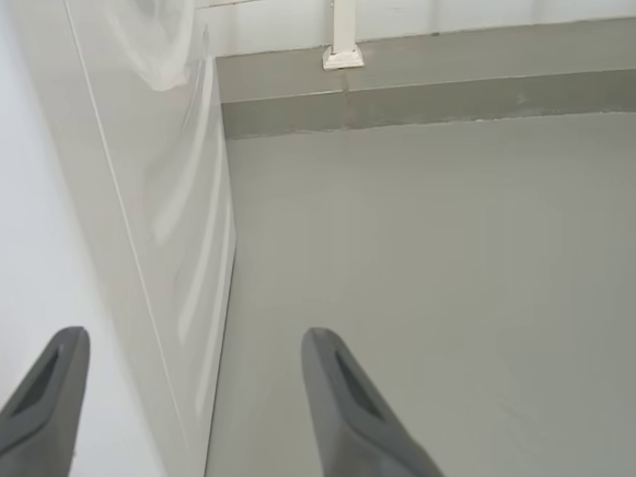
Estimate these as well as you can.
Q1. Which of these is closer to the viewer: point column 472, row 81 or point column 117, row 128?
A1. Point column 117, row 128

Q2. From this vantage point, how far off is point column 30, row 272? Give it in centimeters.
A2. Approx. 20.9 cm

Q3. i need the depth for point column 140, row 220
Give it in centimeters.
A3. Approx. 27.4 cm

